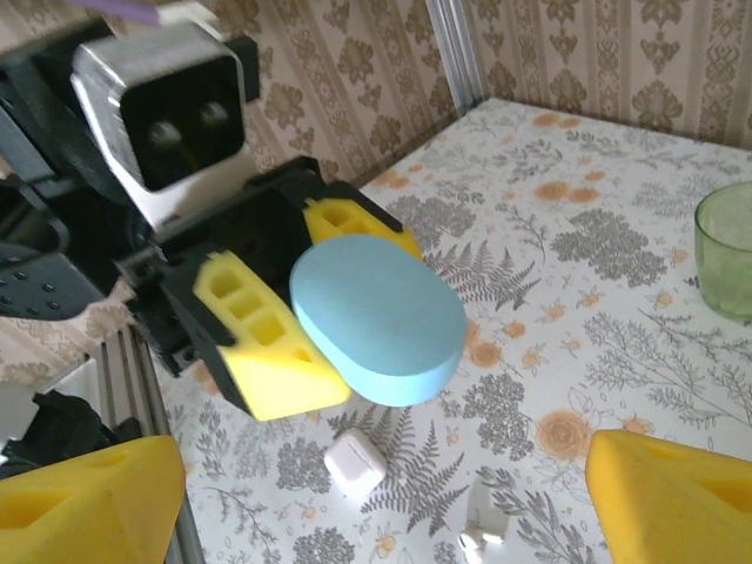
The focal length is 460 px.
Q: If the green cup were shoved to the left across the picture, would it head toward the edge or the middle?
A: the middle
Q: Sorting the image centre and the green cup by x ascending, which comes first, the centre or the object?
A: the centre
